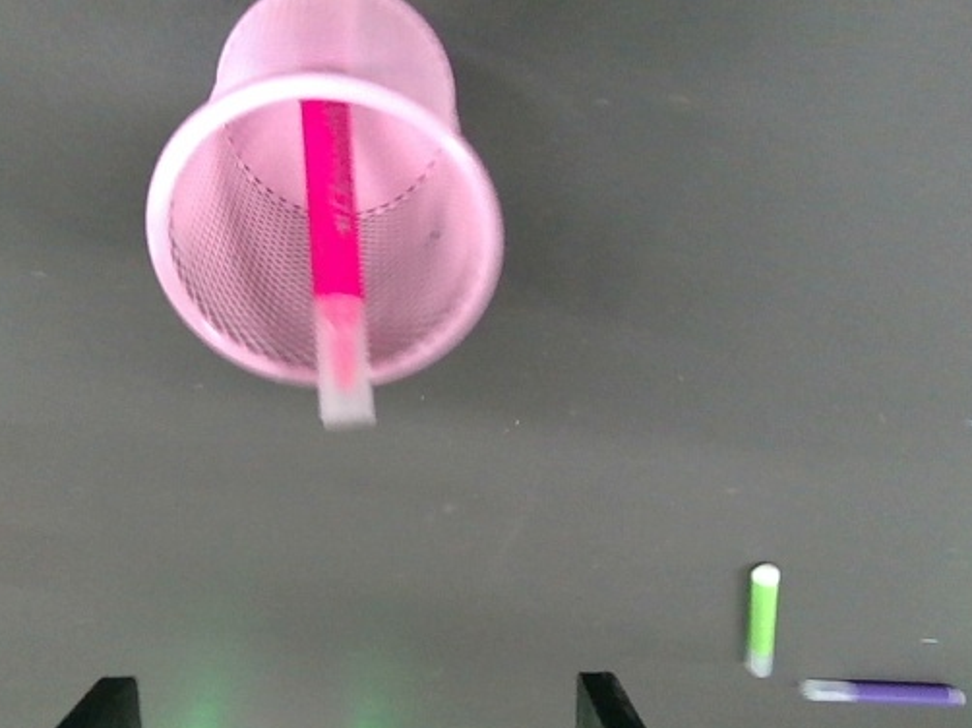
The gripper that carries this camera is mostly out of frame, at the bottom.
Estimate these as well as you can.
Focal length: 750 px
1. I need to line up with the pink marker at (334,231). How far sideways? (in metres) No need to be exact.
left 0.01 m
2. How far vertically does the pink marker at (334,231) sit from the gripper's forward line, in the gripper's own frame? (in metres) No need to be exact.
up 0.12 m
3. how much further does the gripper need to advance to be level with the pink marker at (334,231)
(in metres) No need to be exact.
0.06 m
